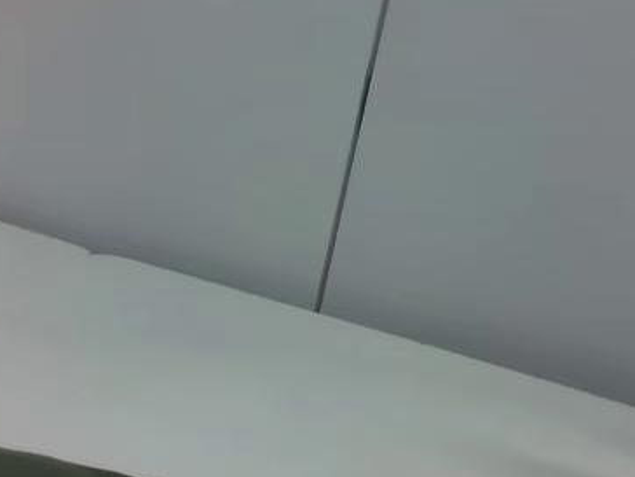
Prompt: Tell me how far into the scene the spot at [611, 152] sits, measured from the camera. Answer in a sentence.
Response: The camera is 83.1 cm from the spot at [611, 152].

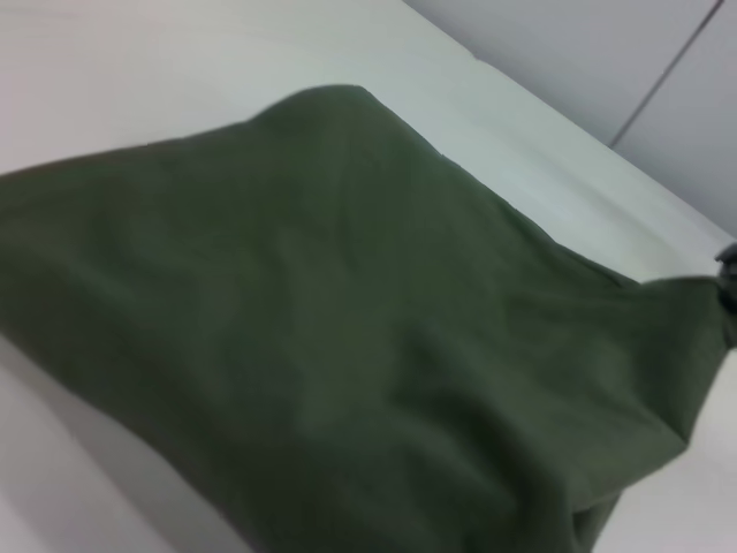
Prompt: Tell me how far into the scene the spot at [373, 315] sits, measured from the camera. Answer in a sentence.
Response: The camera is 28.1 cm from the spot at [373, 315].

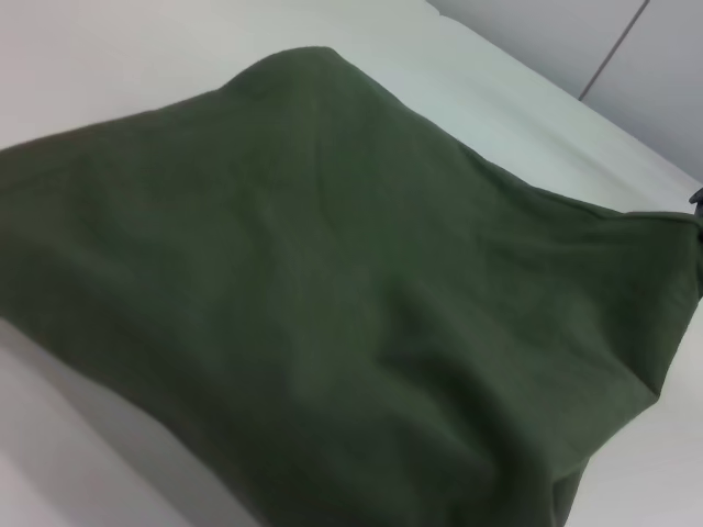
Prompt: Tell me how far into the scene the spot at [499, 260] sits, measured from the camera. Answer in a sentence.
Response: The camera is 32.7 cm from the spot at [499, 260].

